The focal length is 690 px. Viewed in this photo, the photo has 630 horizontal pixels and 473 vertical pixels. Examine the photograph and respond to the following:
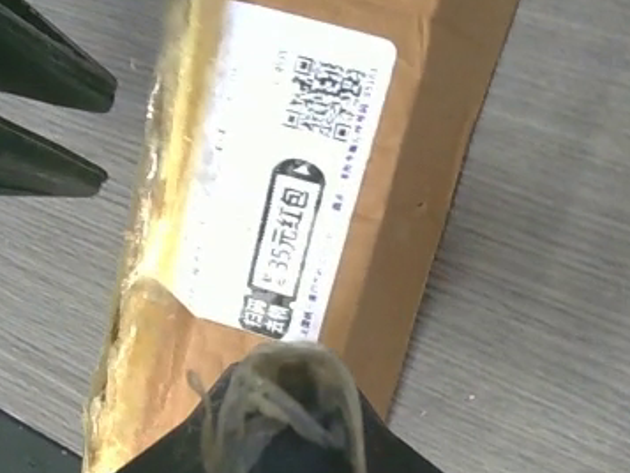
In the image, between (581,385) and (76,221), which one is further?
(76,221)

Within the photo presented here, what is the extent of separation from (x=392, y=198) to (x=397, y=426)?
0.382 ft

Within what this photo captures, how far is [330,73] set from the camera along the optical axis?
0.513ft

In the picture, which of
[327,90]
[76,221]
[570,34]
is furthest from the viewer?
[76,221]

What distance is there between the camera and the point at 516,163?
0.222m

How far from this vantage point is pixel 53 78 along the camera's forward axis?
0.177 m

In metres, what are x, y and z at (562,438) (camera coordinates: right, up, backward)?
(0.083, -0.068, -0.226)

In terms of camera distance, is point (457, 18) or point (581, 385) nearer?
point (457, 18)

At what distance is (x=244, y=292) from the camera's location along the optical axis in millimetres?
170

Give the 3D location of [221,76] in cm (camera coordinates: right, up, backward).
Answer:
(-2.2, 3.7, -16.4)

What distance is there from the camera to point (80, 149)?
0.935ft

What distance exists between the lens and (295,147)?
0.161 m

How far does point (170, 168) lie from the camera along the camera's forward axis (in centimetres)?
17.6

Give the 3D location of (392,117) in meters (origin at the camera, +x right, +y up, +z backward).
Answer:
(0.017, 0.026, -0.157)

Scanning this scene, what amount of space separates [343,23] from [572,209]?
0.104 m

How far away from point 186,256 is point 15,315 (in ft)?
0.576

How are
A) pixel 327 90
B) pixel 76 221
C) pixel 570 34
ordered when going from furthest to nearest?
pixel 76 221 → pixel 570 34 → pixel 327 90

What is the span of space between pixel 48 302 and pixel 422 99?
0.693 feet

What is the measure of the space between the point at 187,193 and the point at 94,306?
0.142 m

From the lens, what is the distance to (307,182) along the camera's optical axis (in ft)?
0.531

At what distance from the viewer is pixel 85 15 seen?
0.275 metres

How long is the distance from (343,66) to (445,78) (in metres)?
0.026
